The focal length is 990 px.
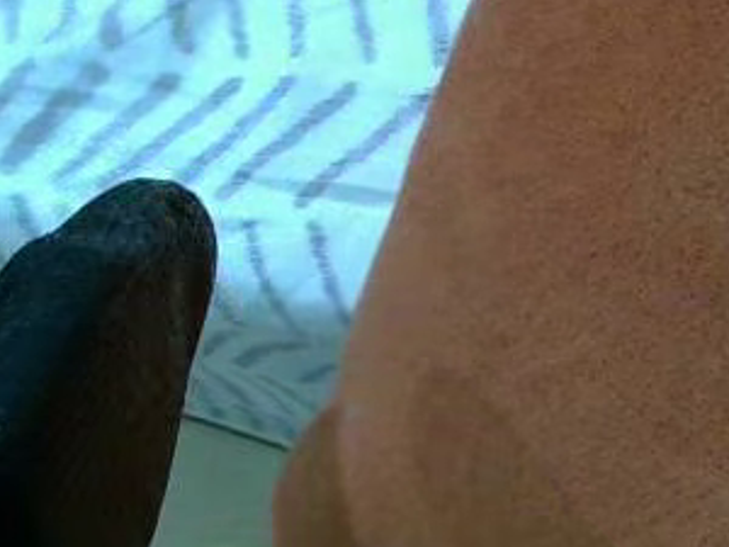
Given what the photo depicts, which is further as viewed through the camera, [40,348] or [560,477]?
[560,477]

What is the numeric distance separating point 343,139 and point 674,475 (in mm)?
137

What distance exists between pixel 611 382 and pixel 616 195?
0.024 metres

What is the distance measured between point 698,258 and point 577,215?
0.059 feet

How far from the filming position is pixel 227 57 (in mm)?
248

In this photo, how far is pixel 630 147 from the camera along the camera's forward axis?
124 millimetres

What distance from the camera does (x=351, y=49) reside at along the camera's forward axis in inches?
9.34

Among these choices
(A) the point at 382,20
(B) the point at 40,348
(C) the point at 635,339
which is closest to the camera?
(B) the point at 40,348

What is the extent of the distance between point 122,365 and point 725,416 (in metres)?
0.070

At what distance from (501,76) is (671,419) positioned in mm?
56

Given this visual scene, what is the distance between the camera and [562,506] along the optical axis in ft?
0.409

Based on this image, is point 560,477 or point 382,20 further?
point 382,20

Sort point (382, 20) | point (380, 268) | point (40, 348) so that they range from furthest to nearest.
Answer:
point (382, 20) > point (380, 268) > point (40, 348)

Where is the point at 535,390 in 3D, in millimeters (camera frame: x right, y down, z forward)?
(22, 15, 129)

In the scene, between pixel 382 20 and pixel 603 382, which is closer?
pixel 603 382

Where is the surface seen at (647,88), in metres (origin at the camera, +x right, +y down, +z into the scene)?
(0.037, -0.024, 0.124)

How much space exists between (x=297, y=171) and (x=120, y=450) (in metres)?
0.162

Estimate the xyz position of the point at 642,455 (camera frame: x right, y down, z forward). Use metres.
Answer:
(0.033, 0.022, 0.119)

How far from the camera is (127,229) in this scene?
0.088 meters

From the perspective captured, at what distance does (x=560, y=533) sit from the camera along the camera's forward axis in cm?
12.5

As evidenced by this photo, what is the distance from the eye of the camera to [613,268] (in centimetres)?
12.4

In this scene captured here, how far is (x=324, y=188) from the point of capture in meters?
0.234

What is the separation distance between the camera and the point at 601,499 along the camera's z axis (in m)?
0.121
